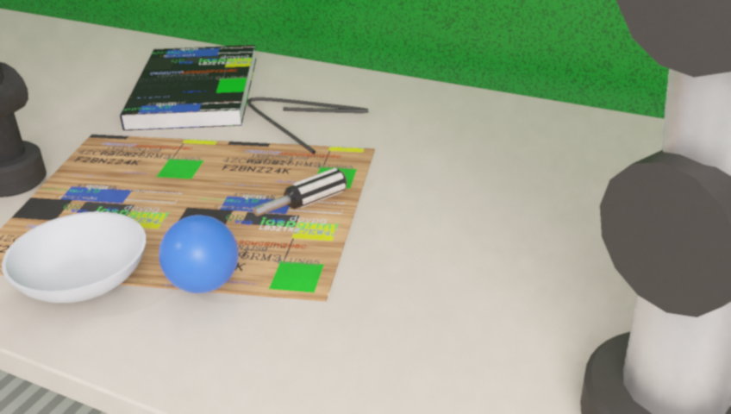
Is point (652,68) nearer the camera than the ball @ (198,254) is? no
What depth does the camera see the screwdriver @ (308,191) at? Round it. ~31 inches
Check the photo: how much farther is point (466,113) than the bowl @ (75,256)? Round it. ~9 inches
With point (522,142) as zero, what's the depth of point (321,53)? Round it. ~11 inches
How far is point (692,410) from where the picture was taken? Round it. ~20 inches
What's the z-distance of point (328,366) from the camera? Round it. ~24 inches
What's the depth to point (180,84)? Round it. ~40 inches
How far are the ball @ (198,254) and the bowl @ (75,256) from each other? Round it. ~6 inches
